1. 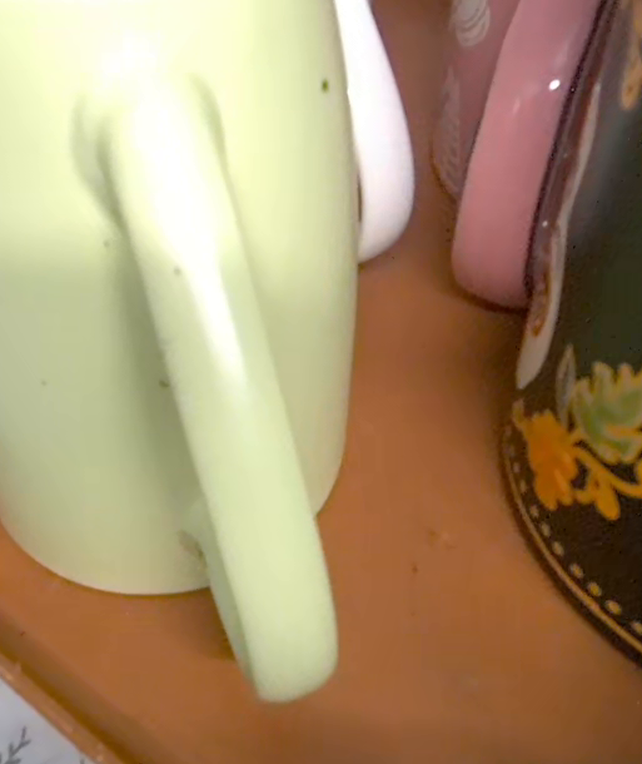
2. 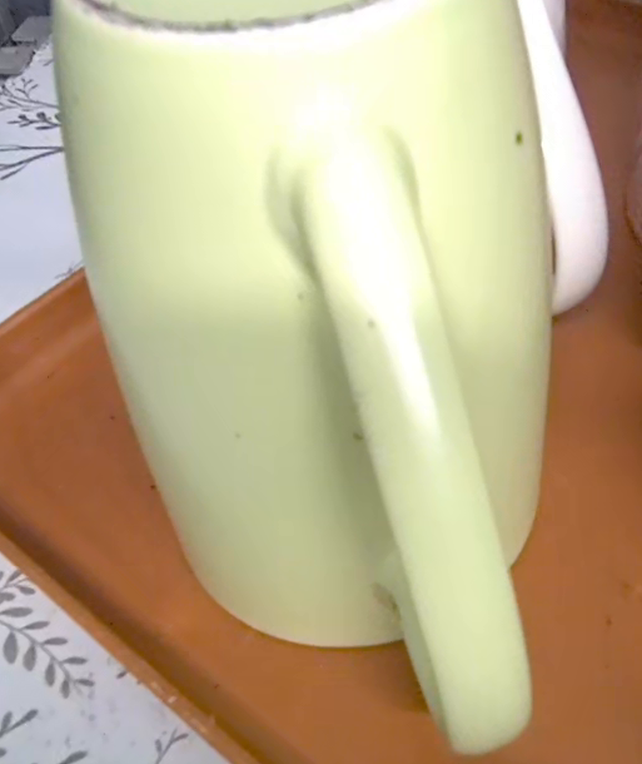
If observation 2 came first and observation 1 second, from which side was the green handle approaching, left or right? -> right
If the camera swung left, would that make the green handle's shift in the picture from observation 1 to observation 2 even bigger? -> yes
